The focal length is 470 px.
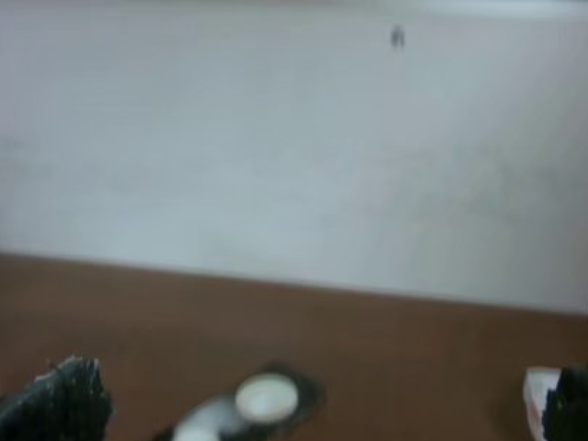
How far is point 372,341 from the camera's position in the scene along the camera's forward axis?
1.745 ft

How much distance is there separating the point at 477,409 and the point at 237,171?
1.336 ft

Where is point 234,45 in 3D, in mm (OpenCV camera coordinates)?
(-73, -220, 594)

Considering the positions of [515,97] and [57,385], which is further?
[515,97]

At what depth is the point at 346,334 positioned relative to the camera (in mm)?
545

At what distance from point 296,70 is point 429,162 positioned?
8.06 inches

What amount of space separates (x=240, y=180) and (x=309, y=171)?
0.096 metres

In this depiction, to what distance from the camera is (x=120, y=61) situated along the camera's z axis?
0.629m

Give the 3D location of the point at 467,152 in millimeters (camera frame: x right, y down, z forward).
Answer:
(219, -86, 575)

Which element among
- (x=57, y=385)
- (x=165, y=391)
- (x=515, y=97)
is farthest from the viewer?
(x=515, y=97)

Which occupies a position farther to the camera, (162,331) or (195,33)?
(195,33)

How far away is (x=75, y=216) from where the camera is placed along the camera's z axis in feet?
2.323

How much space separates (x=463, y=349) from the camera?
0.517 meters

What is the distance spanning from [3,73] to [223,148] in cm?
32.0

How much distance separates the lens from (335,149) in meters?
0.606

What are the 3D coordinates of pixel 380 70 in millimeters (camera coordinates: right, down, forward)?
(107, -185, 567)

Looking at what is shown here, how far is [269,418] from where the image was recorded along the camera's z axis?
405 mm

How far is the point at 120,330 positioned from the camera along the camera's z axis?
0.547 metres

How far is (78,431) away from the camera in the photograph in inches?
3.51

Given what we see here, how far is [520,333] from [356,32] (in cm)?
41.8

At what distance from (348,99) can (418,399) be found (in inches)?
14.09

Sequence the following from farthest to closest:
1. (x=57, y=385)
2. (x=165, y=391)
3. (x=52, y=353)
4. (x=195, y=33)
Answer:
(x=195, y=33), (x=52, y=353), (x=165, y=391), (x=57, y=385)

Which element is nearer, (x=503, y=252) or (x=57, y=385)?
(x=57, y=385)
